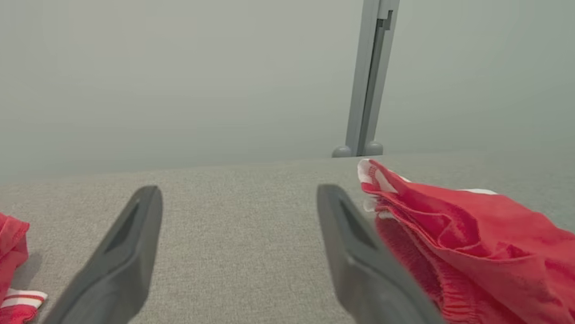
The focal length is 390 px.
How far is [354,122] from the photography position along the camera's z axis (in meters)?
0.826

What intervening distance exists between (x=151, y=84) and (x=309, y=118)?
31.0cm

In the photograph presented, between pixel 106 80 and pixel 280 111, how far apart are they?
328 millimetres

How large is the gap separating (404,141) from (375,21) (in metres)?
0.271

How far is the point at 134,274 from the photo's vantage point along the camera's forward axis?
0.075 m

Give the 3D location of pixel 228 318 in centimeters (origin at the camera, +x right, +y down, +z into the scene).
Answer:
(-4.1, 11.0, 26.9)

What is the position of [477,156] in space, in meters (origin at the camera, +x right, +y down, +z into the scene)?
(0.248, -0.007, 0.539)

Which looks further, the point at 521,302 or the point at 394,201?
the point at 394,201

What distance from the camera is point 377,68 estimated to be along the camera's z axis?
785 mm

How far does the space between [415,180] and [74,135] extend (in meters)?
0.606

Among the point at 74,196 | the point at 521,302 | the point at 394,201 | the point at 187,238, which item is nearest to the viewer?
the point at 521,302

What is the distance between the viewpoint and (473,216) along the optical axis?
235 mm

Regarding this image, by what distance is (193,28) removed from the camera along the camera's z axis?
669mm

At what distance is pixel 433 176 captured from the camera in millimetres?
472

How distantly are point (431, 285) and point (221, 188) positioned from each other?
24.9cm

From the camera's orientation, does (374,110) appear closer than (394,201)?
No

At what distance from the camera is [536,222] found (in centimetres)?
28.4

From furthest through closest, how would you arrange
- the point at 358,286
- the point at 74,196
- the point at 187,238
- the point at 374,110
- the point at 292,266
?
the point at 374,110 > the point at 74,196 > the point at 187,238 > the point at 292,266 > the point at 358,286

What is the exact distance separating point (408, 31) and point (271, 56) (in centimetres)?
26.2

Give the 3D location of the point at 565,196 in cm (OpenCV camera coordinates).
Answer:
(29.3, 3.7, 43.6)

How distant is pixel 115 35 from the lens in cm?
64.7

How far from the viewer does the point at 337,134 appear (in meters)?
0.827
